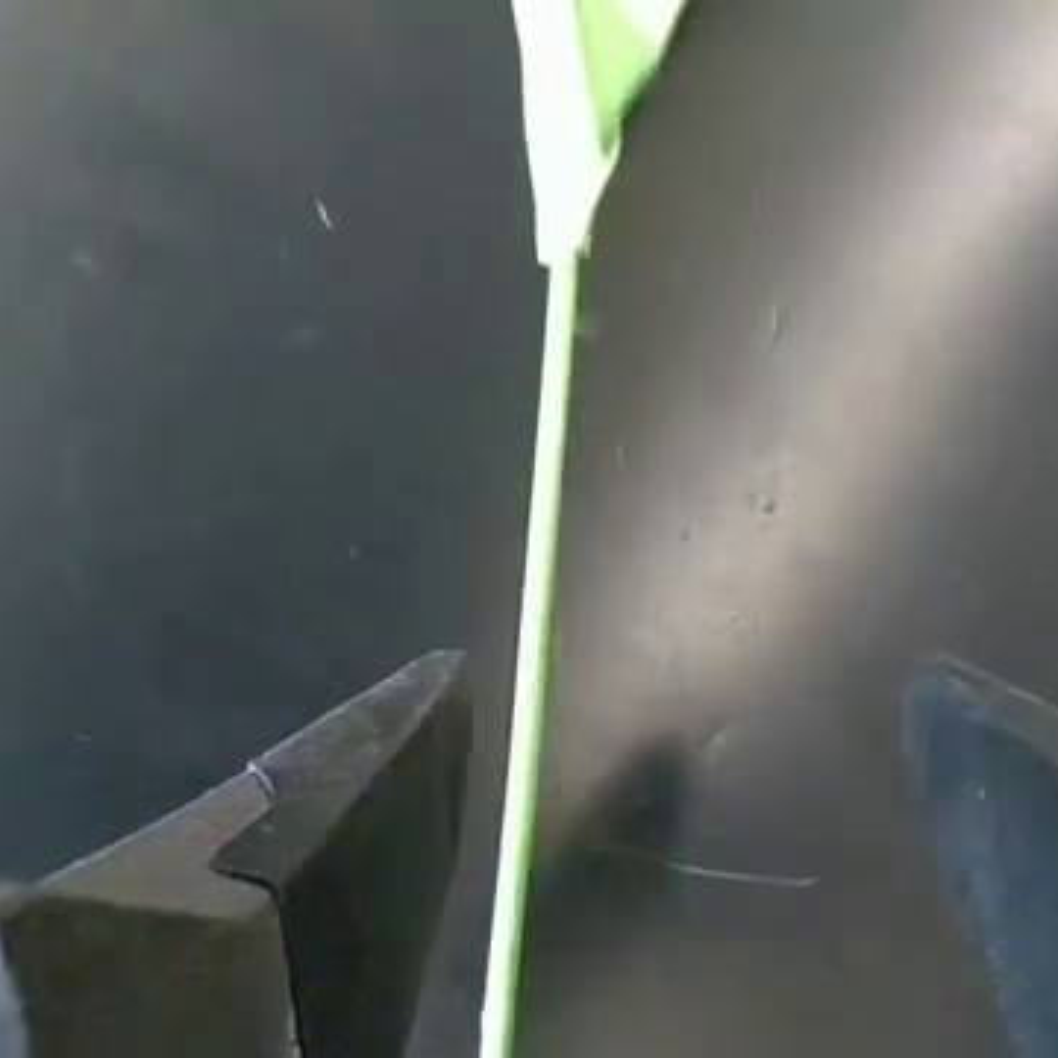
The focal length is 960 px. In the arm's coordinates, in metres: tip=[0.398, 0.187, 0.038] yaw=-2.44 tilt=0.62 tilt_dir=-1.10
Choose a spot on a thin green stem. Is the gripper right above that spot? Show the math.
Thin green stem: pixel (530, 677)
Spot straight below the gripper: (637, 724)
Offset right in the picture ≈ -0.016 m
Offset up in the picture ≈ 0.007 m
Picture right, in the arm's axes = (cos(yaw), sin(yaw)) = (cos(-2.44), sin(-2.44)) = (-0.764, -0.645)
Picture up, in the arm's axes = (-sin(yaw), cos(yaw)) = (0.645, -0.764)
Move = offset right · picture right + offset up · picture up = -0.016 · (-0.764, -0.645) + 0.007 · (0.645, -0.764) = (0.017, 0.005) m
Target = tip + move = (0.398, 0.187) + (0.017, 0.005) = (0.415, 0.192) m
Distance to move = √(0.017² + 0.005²) = 0.018 m
Lined up (within 0.02 m)? 0.018 < 0.02, so yes
